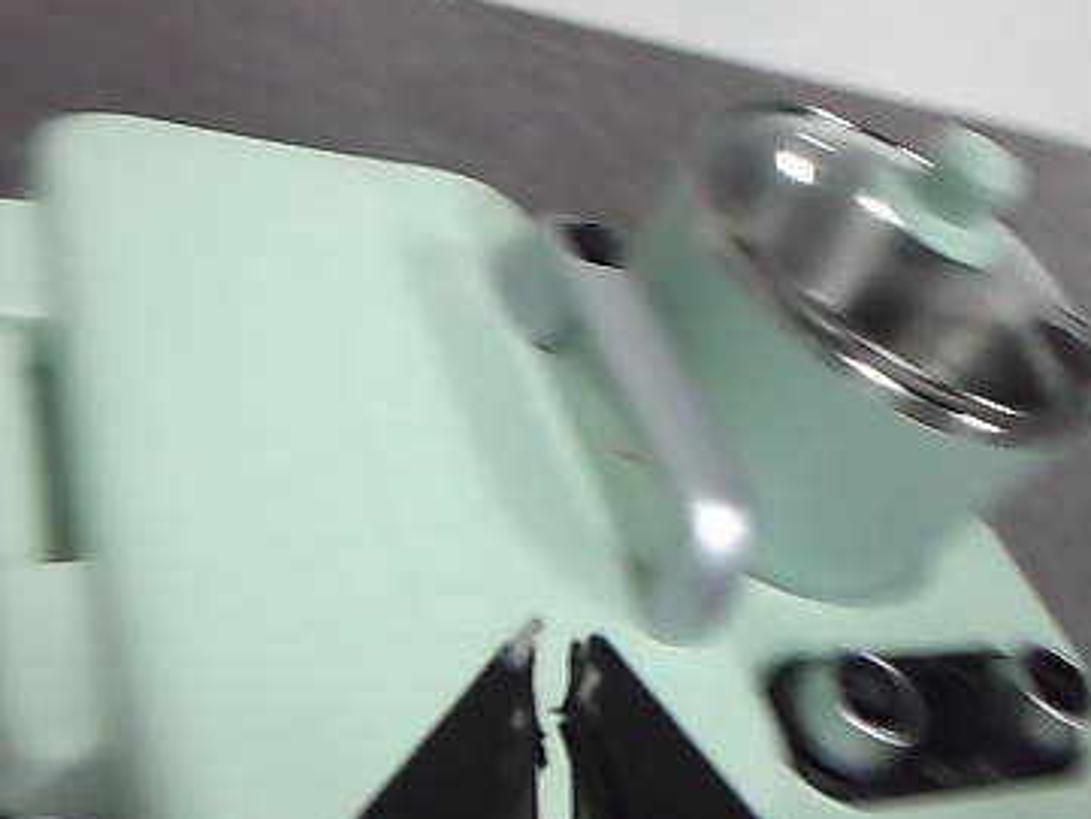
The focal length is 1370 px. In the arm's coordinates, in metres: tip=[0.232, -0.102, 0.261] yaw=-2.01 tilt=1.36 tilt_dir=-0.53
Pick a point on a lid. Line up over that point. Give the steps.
Lid: at (871, 240)
Spot straight below the gripper: below the image
Gap right in the image ≈ 0.143 m
Gap up in the image ≈ 0.303 m
Image right, in the arm's axes = (cos(yaw), sin(yaw)) = (cos(-2.01), sin(-2.01)) = (-0.425, -0.905)
Image up, in the arm's axes = (-sin(yaw), cos(yaw)) = (0.905, -0.425)
Move = gap right × image right + gap up × image up = 0.143 × (-0.425, -0.905) + 0.303 × (0.905, -0.425) = (0.213, -0.258) m
Target = tip + move = (0.232, -0.102) + (0.213, -0.258) = (0.445, -0.360) m
Distance to move = √(0.213² + (-0.258)²) = 0.335 m
Already lined up (within 0.02 m)? 0.335 ≥ 0.02, so no
